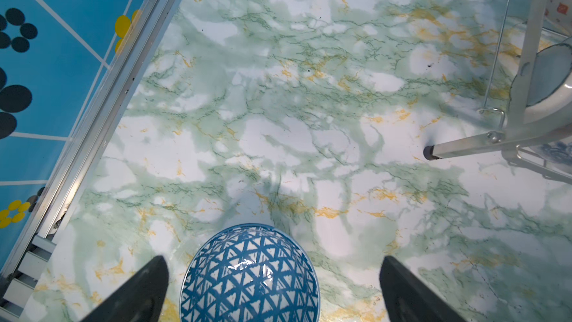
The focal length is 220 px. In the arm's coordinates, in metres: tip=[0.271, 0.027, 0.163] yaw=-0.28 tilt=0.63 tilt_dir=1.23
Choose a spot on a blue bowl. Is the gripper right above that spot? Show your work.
Blue bowl: at (250, 294)
Going straight down, the gripper lands at: (264, 224)
Offset right in the image ≈ -0.013 m
Offset up in the image ≈ -0.074 m
Image right, in the arm's axes = (cos(yaw), sin(yaw)) = (cos(-0.28), sin(-0.28)) = (0.961, -0.276)
Image up, in the arm's axes = (-sin(yaw), cos(yaw)) = (0.276, 0.961)
Move = offset right * image right + offset up * image up = -0.013 * (0.961, -0.276) + (-0.074) * (0.276, 0.961) = (-0.033, -0.068) m
New position = tip + move = (0.271, 0.027) + (-0.033, -0.068) = (0.238, -0.041) m
Length of the move = sqrt((-0.033)^2 + (-0.068)^2) = 0.076 m
Lined up (within 0.02 m)? 0.076 >= 0.02, so no
